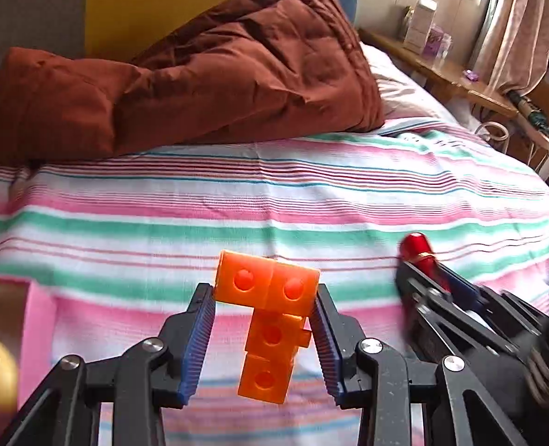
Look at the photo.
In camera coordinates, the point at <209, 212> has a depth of 202 millimetres.
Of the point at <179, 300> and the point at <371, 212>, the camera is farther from the point at <371, 212>.
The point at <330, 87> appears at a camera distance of 277 millimetres.
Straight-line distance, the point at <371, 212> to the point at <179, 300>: 166 millimetres.
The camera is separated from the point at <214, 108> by 223 millimetres.
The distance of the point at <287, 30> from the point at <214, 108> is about 179 millimetres.
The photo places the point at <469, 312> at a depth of 157 millimetres.
